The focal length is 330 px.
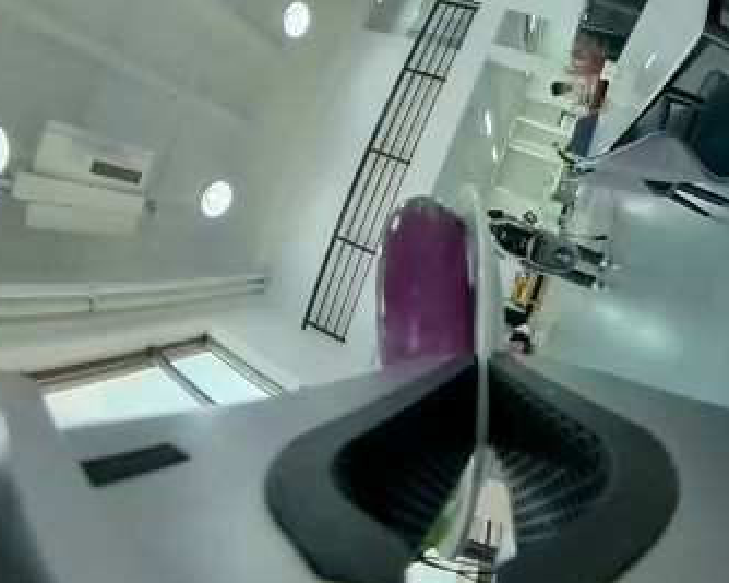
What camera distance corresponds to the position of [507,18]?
3.93 m

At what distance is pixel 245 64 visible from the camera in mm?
4938

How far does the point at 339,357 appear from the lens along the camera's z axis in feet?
18.45

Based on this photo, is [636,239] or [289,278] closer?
[636,239]

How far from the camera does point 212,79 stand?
465.7cm

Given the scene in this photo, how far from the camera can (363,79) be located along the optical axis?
502.7 centimetres

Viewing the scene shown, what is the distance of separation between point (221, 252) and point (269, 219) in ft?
3.50

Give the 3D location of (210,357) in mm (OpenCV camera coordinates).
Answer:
(-2260, 998, 5148)

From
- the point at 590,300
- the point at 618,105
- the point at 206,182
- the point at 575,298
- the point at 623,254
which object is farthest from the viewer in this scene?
the point at 206,182

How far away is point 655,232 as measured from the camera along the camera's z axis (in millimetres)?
1699

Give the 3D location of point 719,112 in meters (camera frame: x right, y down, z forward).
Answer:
(1.065, -0.503, 0.516)

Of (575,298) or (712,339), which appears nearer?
(712,339)

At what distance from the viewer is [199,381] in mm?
4587

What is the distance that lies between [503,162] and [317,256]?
15.084ft

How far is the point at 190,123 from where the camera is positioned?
4651mm

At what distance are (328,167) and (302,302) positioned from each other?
235.2 cm

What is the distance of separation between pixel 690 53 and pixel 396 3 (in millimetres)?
7027

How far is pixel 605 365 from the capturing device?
2.04 metres

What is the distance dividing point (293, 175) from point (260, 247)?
4.694ft

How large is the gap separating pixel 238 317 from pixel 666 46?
19.533ft

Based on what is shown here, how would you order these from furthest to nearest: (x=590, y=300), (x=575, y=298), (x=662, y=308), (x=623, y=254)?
1. (x=575, y=298)
2. (x=590, y=300)
3. (x=623, y=254)
4. (x=662, y=308)

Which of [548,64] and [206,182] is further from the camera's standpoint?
[206,182]

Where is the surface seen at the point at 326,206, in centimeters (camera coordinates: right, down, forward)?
(-67.7, -138.8, 562.3)
